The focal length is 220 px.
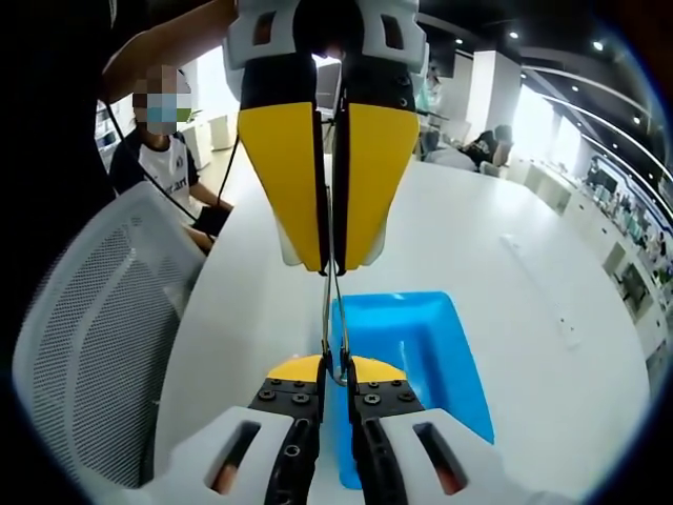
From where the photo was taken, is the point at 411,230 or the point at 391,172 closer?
the point at 391,172

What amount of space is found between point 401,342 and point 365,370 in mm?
151

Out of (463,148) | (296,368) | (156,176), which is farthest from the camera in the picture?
(463,148)

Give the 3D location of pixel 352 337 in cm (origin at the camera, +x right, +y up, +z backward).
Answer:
(1.5, -8.4, -22.3)

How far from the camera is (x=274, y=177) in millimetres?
52

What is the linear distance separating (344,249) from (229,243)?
12.72 inches

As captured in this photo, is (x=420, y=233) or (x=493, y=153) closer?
(x=420, y=233)

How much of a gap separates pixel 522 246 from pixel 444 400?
16.20 inches

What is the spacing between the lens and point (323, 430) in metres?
0.152

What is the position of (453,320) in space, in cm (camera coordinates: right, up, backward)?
(11.2, -6.2, -19.0)

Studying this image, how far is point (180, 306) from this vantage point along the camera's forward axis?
0.246m

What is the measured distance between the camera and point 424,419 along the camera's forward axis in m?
0.053

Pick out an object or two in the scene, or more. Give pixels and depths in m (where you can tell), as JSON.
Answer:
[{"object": "container", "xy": [421, 348], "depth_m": 0.214}, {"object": "white mesh chair", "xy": [96, 317]}]

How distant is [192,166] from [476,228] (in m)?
0.990

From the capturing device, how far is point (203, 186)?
2.550 ft

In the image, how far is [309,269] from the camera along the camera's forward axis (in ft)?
0.199

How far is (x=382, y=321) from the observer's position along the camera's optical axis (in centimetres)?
22.5

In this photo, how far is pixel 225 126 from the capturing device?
296.0 cm
